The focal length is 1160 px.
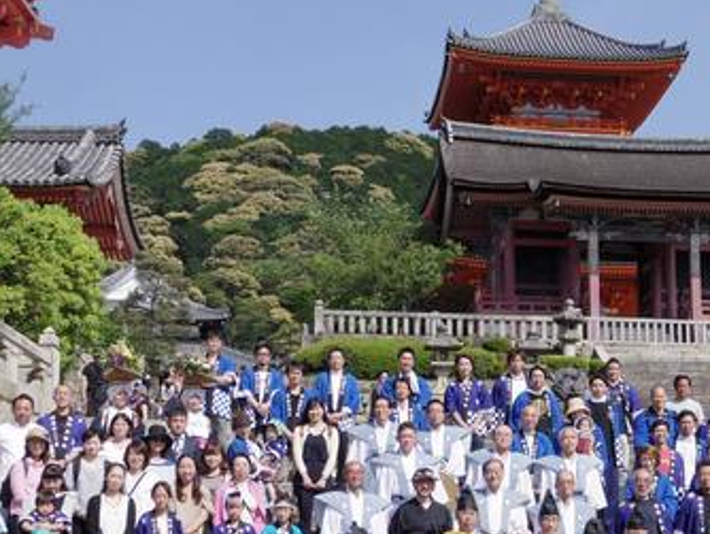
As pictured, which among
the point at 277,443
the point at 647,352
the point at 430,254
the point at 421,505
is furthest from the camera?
the point at 430,254

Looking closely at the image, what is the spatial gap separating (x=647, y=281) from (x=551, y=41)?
9.40 m

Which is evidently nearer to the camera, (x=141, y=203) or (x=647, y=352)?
(x=647, y=352)

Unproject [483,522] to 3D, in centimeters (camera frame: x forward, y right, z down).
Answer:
(848, 95, 189)

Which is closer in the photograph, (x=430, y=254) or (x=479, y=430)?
(x=479, y=430)

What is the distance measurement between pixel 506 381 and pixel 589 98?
25.2 meters

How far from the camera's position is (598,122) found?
34.7m

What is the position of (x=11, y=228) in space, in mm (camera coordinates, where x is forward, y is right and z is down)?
(19268, -5423, -581)

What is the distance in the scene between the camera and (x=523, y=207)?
28.0 metres

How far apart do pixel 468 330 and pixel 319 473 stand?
1418 centimetres

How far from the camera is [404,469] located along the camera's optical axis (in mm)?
9179

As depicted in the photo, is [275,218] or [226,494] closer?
[226,494]

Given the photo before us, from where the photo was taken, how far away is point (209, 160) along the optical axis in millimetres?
71298

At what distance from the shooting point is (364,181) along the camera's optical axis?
6994 centimetres

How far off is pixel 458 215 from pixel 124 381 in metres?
18.0

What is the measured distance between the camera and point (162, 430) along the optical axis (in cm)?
901

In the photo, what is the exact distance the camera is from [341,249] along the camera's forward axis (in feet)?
104

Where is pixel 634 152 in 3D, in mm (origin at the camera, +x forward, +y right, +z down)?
(30846, 7464, -3083)

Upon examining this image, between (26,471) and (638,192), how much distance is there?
67.1 feet

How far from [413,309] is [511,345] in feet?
19.5

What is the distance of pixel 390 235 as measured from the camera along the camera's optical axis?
2928 cm

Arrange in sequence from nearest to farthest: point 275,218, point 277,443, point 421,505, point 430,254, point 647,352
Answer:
point 421,505 → point 277,443 → point 647,352 → point 430,254 → point 275,218

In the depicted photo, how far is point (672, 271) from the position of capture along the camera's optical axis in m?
28.3
